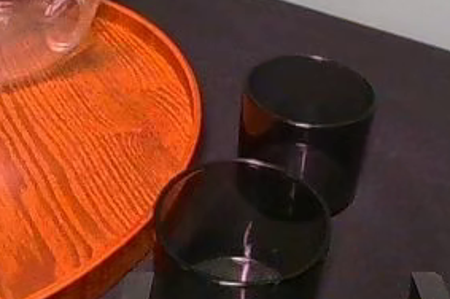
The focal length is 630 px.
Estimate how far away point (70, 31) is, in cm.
36.9
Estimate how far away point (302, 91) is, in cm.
33.2
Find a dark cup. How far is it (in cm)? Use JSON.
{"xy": [242, 229], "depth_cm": 27.4}
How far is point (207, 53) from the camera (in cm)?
43.9
